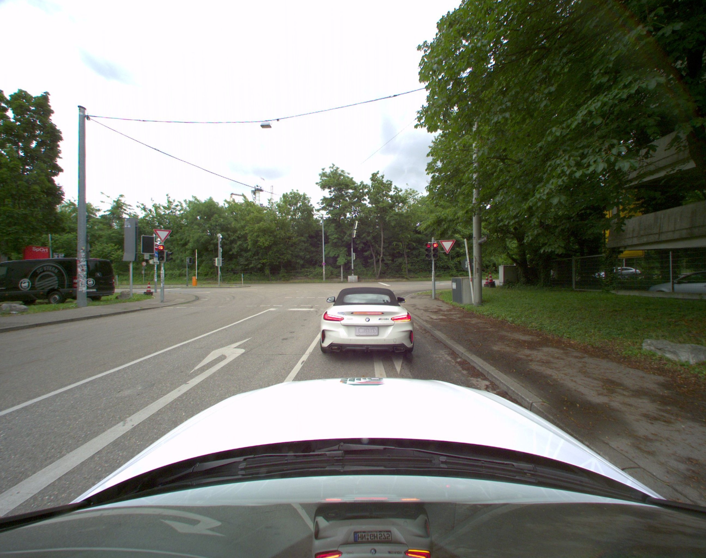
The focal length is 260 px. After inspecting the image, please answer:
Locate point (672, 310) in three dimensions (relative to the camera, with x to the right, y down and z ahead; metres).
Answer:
(8.37, 0.87, 7.02)

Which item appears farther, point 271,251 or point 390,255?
point 390,255

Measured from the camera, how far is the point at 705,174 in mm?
5549

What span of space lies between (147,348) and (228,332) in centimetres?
189

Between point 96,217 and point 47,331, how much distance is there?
184ft

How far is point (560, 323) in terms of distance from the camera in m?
6.67

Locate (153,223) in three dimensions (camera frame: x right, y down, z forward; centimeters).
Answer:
(-3466, -909, 4473)

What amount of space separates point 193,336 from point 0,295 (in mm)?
14761

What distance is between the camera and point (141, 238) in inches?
560

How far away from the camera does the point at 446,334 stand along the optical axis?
6.42 metres

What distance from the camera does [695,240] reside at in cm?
945

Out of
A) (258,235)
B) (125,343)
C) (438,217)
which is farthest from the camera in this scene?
(258,235)

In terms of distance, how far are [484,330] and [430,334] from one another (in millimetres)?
1336

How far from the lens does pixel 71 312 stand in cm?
1070

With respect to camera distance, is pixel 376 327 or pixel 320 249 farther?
pixel 320 249

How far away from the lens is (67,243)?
39951 mm

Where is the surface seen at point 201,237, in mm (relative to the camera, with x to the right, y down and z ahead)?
(-22584, -5714, 38227)

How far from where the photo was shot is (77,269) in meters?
11.9

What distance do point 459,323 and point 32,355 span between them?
9.86 metres

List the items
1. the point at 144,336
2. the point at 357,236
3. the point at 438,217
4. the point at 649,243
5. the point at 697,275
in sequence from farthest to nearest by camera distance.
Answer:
1. the point at 357,236
2. the point at 438,217
3. the point at 649,243
4. the point at 697,275
5. the point at 144,336

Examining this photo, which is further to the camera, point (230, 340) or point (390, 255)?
point (390, 255)

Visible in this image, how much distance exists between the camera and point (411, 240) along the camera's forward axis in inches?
1638

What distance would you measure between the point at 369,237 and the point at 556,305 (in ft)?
101
